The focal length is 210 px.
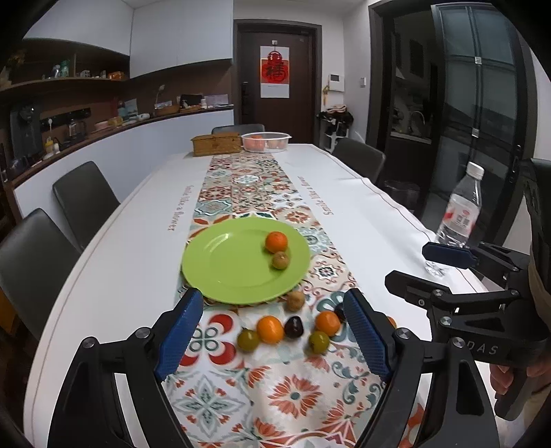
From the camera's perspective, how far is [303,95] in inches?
82.76

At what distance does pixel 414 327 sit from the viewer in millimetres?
239

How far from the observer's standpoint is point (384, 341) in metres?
0.07

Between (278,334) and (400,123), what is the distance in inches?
116.91

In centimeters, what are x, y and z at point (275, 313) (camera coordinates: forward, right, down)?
(27.8, 0.4, 11.0)

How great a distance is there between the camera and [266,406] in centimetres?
17.1

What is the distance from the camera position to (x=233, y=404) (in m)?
0.17

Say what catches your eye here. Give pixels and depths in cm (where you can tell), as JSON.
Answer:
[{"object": "woven box", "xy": [216, 144], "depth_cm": 99.3}, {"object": "water bottle", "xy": [461, 211]}]

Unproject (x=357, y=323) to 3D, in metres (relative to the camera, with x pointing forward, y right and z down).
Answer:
(0.093, 0.042, 0.045)

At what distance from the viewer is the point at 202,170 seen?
2.661 ft

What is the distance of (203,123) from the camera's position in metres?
1.72

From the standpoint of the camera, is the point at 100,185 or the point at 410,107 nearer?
the point at 100,185

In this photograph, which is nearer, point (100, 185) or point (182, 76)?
point (100, 185)

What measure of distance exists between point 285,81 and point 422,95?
6.348 ft

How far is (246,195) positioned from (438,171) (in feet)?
4.49

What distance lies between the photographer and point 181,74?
156.0cm

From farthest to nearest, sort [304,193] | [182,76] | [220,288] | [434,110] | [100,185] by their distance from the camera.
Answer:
[434,110] → [182,76] → [100,185] → [304,193] → [220,288]

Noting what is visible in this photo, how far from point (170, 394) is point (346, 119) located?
2.39 m
